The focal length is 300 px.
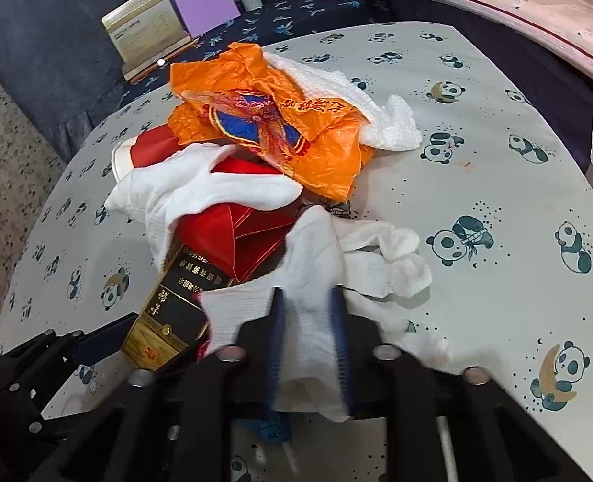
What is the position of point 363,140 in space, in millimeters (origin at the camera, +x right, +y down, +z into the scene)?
(40, -60, 166)

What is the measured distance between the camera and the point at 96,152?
38.4cm

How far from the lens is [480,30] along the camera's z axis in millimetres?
392

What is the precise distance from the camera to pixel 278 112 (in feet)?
0.59

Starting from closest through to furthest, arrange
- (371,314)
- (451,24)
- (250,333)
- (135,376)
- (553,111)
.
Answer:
(135,376)
(250,333)
(371,314)
(553,111)
(451,24)

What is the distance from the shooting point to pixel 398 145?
17.5cm

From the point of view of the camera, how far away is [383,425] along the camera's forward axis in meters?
0.11

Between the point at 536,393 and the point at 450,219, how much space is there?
0.11m

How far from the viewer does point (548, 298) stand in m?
0.11

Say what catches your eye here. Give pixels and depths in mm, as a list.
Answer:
- crumpled orange plastic bag [260, 121]: 169 mm
- red-stitched cuff [224, 309]: 129 mm

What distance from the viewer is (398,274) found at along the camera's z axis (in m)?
0.13

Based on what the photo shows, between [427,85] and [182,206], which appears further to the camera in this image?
[427,85]

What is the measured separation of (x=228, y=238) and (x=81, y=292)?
0.18 metres

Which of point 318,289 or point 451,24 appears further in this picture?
point 451,24

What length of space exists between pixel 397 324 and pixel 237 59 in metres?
0.20

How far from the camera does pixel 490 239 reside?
0.447 ft

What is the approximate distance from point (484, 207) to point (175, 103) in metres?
0.39

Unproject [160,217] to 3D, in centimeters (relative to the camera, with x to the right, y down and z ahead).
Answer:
(-7.7, -1.3, 15.5)
